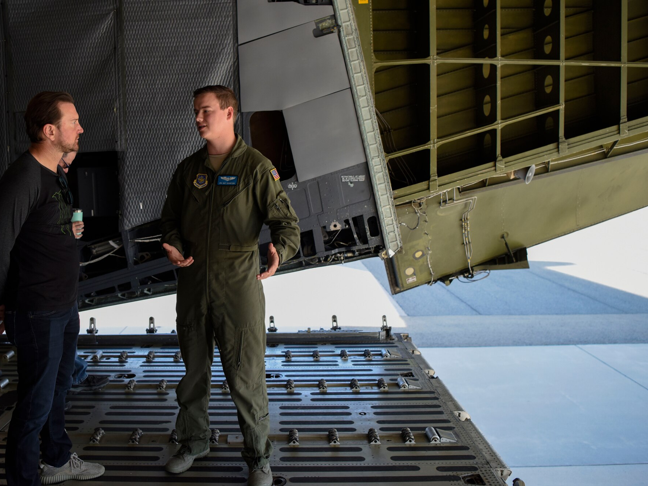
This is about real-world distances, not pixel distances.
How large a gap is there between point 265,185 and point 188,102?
1.94 m

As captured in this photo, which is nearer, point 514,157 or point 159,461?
point 159,461

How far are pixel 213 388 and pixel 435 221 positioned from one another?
2818mm

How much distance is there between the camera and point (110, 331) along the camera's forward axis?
24.5ft

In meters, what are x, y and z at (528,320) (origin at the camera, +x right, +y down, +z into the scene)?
(3.29, 1.24, 8.50)

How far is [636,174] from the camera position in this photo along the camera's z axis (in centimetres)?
572

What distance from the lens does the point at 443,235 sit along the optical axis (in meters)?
5.57

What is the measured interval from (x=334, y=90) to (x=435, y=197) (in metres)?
1.71

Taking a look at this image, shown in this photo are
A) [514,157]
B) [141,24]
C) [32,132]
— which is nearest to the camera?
[32,132]

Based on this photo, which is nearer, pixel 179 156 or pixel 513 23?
pixel 179 156

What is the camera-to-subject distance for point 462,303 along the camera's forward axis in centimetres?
991

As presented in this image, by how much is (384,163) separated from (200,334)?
7.49ft

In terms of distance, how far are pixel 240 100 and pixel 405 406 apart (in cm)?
261

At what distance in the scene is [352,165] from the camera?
432 cm

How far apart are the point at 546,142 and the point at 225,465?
168 inches

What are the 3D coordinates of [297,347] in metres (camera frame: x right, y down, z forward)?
(-0.25, 0.99, 5.00)

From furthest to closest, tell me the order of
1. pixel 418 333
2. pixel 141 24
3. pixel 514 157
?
pixel 418 333
pixel 514 157
pixel 141 24

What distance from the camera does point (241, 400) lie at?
8.57ft

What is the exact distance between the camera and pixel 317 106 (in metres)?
4.17

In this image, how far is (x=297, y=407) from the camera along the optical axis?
3655mm

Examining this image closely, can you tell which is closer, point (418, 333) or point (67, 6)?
point (67, 6)

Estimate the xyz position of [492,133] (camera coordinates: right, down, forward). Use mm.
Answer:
(1599, -1042, 5001)

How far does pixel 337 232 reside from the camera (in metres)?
4.53
